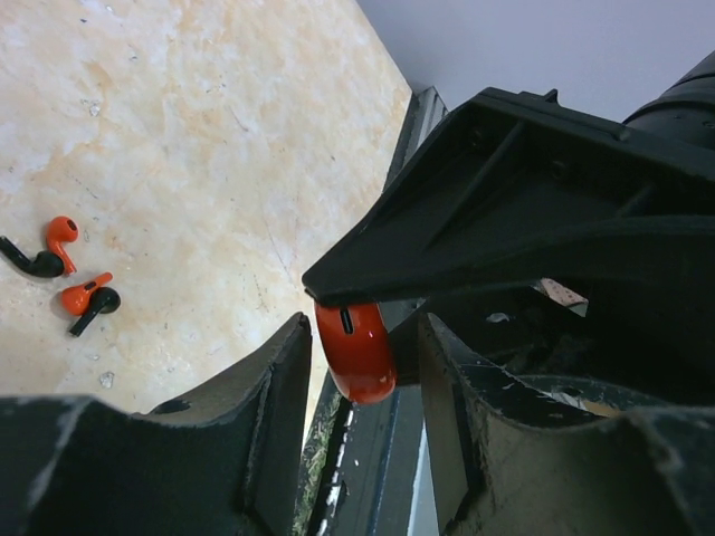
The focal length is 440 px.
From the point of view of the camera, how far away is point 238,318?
1.085ft

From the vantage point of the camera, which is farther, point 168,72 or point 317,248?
point 317,248

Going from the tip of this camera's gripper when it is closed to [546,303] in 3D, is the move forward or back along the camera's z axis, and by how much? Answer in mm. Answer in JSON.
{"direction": "forward", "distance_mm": 22}

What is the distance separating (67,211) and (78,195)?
12mm

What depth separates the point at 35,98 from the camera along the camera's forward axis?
0.251 m

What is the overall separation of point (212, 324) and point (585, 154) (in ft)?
0.879

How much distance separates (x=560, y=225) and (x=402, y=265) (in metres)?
0.043

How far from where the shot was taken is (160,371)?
27.4 centimetres

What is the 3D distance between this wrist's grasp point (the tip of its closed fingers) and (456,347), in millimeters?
41

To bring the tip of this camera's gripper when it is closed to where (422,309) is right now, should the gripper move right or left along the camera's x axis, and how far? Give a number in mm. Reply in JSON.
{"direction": "right", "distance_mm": 24}

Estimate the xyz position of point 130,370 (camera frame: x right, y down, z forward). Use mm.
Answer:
(-140, 61, 259)

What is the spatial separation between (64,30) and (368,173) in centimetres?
32.4

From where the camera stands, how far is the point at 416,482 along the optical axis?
0.450m

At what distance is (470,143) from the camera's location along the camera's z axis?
14.4 cm

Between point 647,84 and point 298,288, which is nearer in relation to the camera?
point 298,288

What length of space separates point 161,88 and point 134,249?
12.9 cm

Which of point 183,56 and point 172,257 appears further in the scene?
point 183,56

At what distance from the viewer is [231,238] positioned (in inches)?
13.50

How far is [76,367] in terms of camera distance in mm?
237

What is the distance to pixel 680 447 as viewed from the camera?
32 millimetres

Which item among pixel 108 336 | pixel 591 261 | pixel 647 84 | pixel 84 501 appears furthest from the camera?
pixel 647 84

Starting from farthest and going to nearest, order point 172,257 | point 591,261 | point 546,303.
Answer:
point 172,257
point 546,303
point 591,261

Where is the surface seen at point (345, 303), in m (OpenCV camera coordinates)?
(-0.005, 0.010, 0.128)

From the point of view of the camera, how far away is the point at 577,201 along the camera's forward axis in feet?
0.391

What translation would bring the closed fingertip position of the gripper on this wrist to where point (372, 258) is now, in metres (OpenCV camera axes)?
(0.002, -0.022, -0.021)

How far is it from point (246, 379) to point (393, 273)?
50mm

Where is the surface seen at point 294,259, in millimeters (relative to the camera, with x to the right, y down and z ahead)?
(-62, -8, 394)
